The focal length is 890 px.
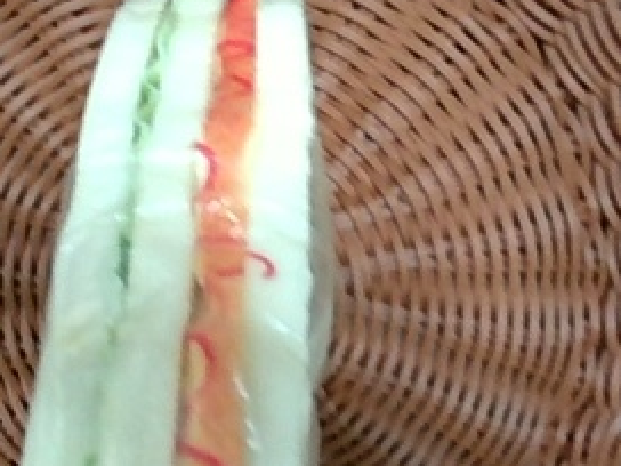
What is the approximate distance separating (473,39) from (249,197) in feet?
0.332

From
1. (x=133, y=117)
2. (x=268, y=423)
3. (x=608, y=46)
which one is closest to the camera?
(x=268, y=423)

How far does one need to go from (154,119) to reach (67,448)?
2.77 inches

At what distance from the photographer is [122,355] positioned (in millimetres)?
154

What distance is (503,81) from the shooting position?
0.244 meters

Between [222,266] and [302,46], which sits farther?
[302,46]

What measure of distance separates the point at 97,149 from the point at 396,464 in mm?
131

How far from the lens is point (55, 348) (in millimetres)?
157

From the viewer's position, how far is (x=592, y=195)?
9.82 inches

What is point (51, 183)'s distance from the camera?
24.3 cm

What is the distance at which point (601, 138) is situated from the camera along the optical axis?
243 millimetres

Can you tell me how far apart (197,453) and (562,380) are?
140 millimetres

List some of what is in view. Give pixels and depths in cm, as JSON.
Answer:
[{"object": "sandwich", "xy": [183, 282], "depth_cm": 16.2}, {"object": "basket", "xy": [619, 234], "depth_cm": 24.7}]

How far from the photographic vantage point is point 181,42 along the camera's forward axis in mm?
192

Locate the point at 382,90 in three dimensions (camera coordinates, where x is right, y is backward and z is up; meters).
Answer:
(0.019, -0.241, 0.038)

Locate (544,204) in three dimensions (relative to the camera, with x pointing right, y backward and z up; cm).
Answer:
(6.4, -24.8, 0.8)

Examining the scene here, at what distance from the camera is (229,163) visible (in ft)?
0.574

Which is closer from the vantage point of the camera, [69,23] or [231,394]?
[231,394]
